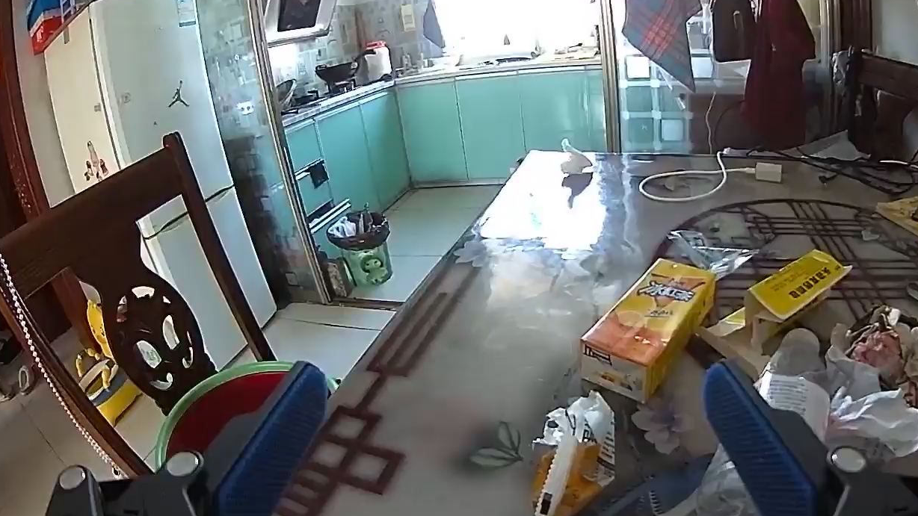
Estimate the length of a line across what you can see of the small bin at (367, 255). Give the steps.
True span ≈ 33.6 cm
Edge pixels: (356, 211), (362, 286)
Span in the image = √((362 − 356)² + (286 − 211)²) = 75 px
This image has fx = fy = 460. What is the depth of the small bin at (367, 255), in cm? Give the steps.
Depth = focal length × true span / span in the image = 460 × 33.6 / 75 = 206.1 cm
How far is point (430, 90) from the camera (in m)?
2.806
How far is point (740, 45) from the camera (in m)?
1.029
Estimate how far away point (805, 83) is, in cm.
107.0
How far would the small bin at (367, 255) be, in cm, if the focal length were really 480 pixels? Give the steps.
Depth = focal length × true span / span in the image = 480 × 33.6 / 75 = 215.0 cm
